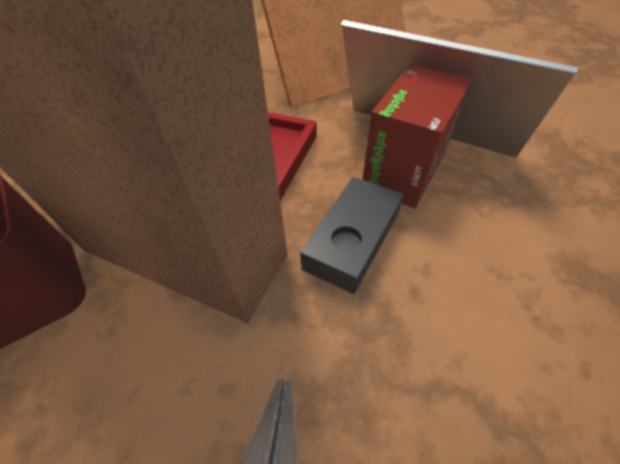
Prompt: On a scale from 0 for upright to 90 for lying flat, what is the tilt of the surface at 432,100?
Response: ~90°.

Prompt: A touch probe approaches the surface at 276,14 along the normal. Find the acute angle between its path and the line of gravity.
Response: ~59°.

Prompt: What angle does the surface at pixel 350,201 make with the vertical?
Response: ~90°.

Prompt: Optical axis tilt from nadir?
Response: ~38°.

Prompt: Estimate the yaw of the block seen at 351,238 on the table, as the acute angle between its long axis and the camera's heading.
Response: ~31°.

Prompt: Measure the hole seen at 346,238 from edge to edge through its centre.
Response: ~2 centimetres.

